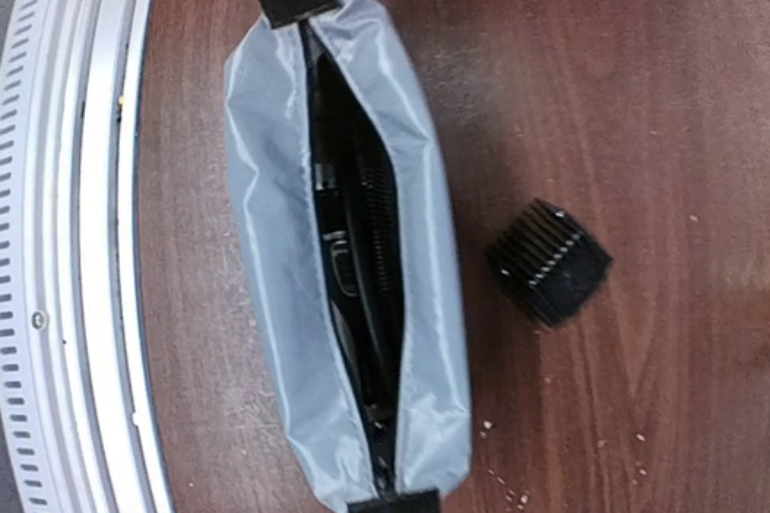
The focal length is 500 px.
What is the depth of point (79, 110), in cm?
22.1
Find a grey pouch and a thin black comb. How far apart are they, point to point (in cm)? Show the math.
Grey pouch: at (339, 189), depth ≈ 16.7 cm
Thin black comb: at (550, 265), depth ≈ 24.4 cm
Gap across the image ≈ 8.9 cm
Depth gap = 24.4 - 16.7 = 7.7 cm
Distance = √(gap across the image² + depth gap²) = √(8.9² + 7.7²) = 11.8 cm
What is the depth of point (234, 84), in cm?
15.1
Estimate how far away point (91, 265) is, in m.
0.229
